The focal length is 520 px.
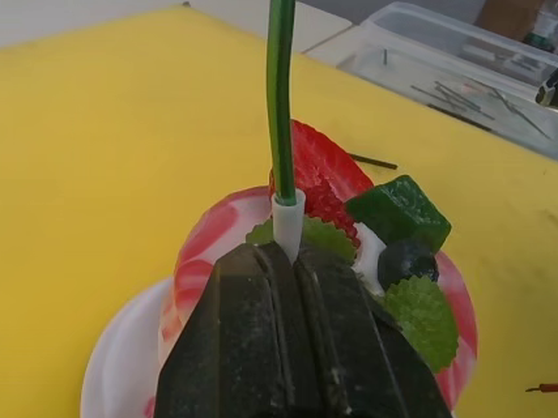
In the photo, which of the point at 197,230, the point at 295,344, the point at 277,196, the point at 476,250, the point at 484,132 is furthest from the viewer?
the point at 484,132

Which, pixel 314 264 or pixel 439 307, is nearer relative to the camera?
pixel 314 264

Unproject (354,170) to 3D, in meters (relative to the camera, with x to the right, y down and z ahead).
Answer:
(0.020, -0.010, 0.138)

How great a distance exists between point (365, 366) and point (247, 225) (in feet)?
0.230

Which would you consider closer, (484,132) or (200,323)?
(200,323)

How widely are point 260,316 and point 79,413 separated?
0.332 ft

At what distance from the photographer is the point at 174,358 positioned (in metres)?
0.064

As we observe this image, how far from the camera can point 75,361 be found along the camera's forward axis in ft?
0.499

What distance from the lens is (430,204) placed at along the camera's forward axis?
0.127 metres

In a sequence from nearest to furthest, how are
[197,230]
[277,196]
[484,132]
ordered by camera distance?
[277,196] → [197,230] → [484,132]

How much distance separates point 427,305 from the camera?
106 mm

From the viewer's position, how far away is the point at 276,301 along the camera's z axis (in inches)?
2.77

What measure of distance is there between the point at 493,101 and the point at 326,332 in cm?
42.6

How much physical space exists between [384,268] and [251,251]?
3.8 cm

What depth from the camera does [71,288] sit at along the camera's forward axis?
6.85 inches

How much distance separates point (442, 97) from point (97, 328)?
376 millimetres

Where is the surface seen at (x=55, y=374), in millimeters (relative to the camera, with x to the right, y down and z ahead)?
(-67, 49, 147)

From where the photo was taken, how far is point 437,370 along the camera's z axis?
0.347ft

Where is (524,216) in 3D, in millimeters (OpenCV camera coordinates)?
(150, 5, 328)

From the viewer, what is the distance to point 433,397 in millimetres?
62

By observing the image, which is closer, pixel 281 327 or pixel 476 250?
pixel 281 327

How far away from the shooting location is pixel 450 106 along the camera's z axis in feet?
1.456
